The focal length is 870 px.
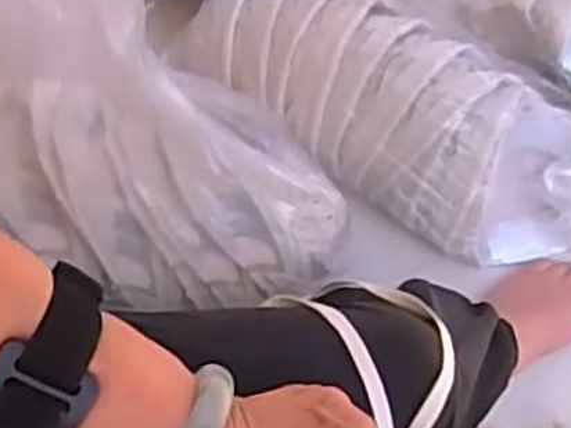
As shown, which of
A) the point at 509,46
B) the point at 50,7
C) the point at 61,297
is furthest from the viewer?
the point at 509,46

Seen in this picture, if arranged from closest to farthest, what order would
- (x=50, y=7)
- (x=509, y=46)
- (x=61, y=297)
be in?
(x=61, y=297) → (x=50, y=7) → (x=509, y=46)

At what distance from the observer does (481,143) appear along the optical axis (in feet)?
2.461

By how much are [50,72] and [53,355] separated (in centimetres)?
46.6

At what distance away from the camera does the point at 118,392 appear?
0.297m

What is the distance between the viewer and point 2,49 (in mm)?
708

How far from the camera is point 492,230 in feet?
2.706

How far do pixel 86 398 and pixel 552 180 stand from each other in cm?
60.1

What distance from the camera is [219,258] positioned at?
0.700 m

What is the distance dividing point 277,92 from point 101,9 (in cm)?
18.4

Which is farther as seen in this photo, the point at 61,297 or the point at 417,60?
the point at 417,60

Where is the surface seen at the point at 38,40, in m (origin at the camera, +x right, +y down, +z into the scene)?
(-0.200, -0.140, 0.701)

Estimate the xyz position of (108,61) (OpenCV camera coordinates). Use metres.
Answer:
(-0.137, -0.118, 0.670)

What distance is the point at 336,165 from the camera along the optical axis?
31.64 inches

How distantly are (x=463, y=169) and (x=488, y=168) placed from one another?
0.022 meters

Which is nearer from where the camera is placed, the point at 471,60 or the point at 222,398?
the point at 222,398

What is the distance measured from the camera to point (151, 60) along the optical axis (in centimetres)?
67.1

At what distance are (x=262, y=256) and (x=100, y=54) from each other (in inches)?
8.05

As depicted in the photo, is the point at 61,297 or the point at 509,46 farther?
the point at 509,46

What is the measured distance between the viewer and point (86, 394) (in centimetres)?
29.0

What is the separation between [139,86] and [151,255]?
5.43 inches

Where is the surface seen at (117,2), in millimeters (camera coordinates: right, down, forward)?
(-133, -168, 684)

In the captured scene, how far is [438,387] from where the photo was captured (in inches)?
16.28
